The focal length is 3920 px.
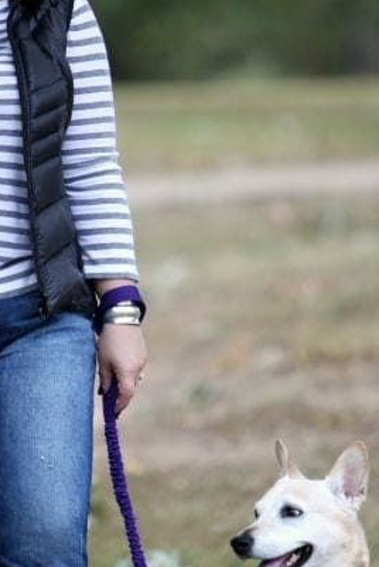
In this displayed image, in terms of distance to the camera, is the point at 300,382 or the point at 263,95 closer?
the point at 300,382

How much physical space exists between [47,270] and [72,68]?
1.63 feet

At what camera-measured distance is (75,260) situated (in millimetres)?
8242

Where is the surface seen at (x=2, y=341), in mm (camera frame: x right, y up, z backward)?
(-385, -119, -8064)

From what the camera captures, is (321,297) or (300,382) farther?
(321,297)

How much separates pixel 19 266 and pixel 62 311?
14 centimetres

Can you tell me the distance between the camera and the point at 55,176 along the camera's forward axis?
8150mm

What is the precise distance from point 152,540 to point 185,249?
43.3 ft

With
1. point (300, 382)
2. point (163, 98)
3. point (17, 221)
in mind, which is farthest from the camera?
point (163, 98)

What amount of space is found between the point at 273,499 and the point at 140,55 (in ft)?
217

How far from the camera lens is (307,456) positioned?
52.3 feet

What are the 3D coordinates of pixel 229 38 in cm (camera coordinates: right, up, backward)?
(74, 447, -7174)

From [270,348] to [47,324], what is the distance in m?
12.7

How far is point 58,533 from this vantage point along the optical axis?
810 centimetres

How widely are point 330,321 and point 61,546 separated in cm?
1371

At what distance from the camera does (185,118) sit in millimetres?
39759

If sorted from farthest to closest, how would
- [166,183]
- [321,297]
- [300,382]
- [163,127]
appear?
[163,127], [166,183], [321,297], [300,382]

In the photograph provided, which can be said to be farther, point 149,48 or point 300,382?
point 149,48

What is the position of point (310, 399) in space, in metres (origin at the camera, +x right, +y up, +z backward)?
(0.56, -0.54, -18.19)

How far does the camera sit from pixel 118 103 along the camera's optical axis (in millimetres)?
42879

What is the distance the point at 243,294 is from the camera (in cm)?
2398

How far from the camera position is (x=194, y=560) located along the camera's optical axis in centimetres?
1331

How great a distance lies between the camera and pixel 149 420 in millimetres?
18194
